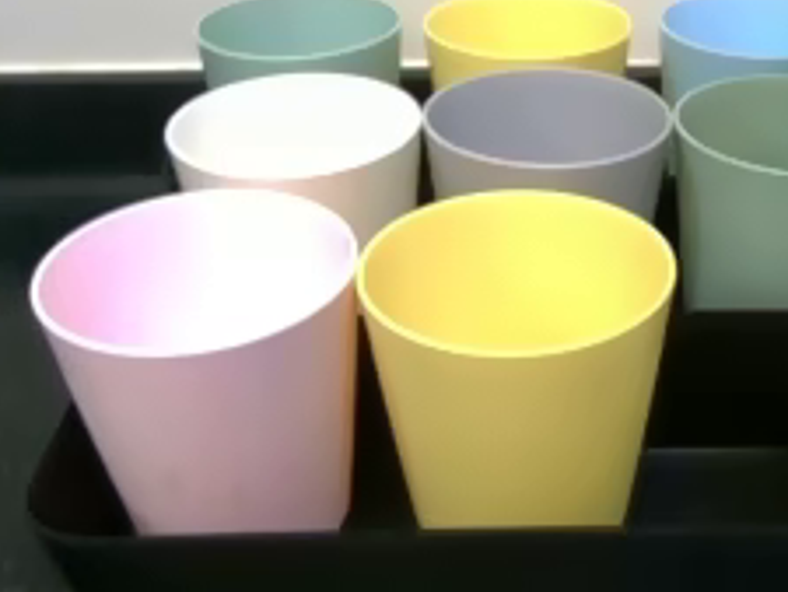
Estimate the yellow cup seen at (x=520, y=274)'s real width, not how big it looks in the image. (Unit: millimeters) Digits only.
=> 64
